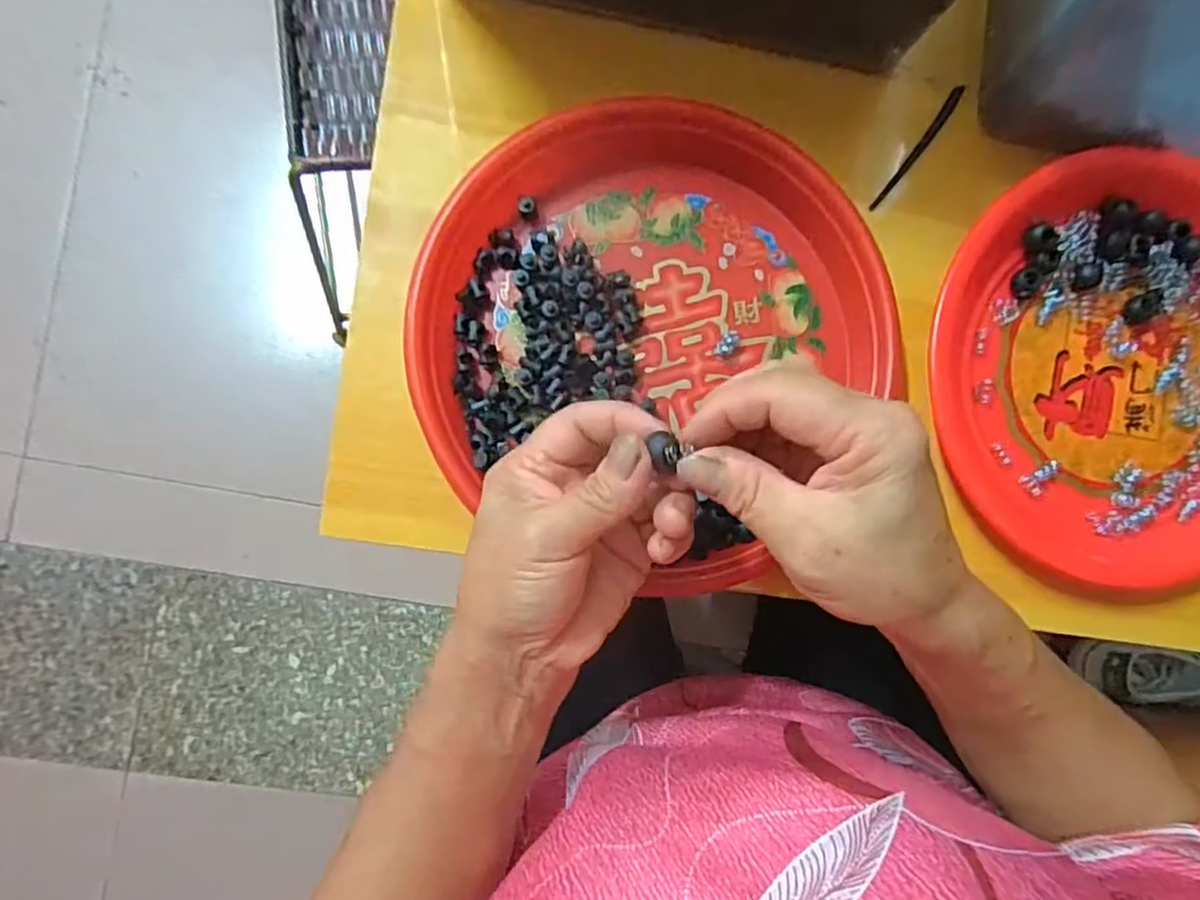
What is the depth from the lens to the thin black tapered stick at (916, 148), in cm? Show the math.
Opposite edges: (964, 85), (873, 212)
True span across the view: about 8.7 cm
Apparent span = sqrt((964 - 873)^2 + (212 - 85)^2) = 156 px
Focal length: about 660 px
Distance from the camera = focal length * true span / apparent span = 660 * 8.7 / 156 = 36.8 cm
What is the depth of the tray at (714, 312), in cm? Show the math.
Opposite edges: (404, 351), (904, 354)
True span across the view: about 25.3 cm
Apparent span = sqrt((904 - 404)^2 + (354 - 351)^2) = 500 px
Distance from the camera = focal length * true span / apparent span = 660 * 25.3 / 500 = 33.4 cm
